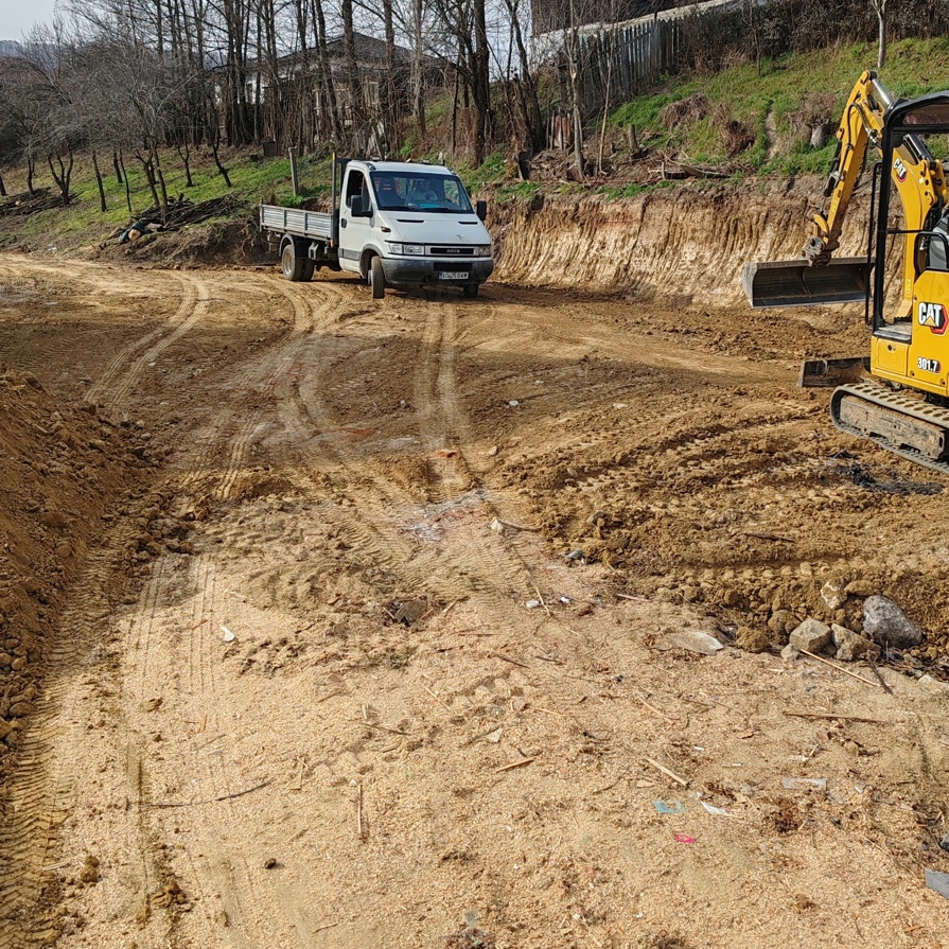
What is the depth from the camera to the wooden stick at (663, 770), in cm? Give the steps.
Opposite edges: (643, 756), (688, 786)
True size parallel to the image plane ~ 15.2 cm
Apparent size = sqrt((688 - 643)**2 + (786 - 756)**2) = 54 px
Focal length ~ 1100 px
Distance = focal length * true size / apparent size = 1100 * 15.2 / 54 = 309.6 cm
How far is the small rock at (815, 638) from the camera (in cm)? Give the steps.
Opposite edges: (789, 637), (833, 637)
True size parallel to the image plane ~ 15.9 cm
Apparent size = 833 - 789 = 44 px
Distance = focal length * true size / apparent size = 1100 * 15.9 / 44 = 397.5 cm
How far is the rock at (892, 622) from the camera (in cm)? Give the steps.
Opposite edges: (865, 598), (914, 646)
True size parallel to the image plane ~ 25.2 cm
Apparent size = sqrt((914 - 865)**2 + (646 - 598)**2) = 69 px
Distance = focal length * true size / apparent size = 1100 * 25.2 / 69 = 401.7 cm
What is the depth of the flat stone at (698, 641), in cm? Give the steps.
Opposite edges: (666, 635), (722, 648)
True size parallel to the image plane ~ 20.7 cm
Apparent size = sqrt((722 - 666)**2 + (648 - 635)**2) = 57 px
Distance = focal length * true size / apparent size = 1100 * 20.7 / 57 = 399.5 cm
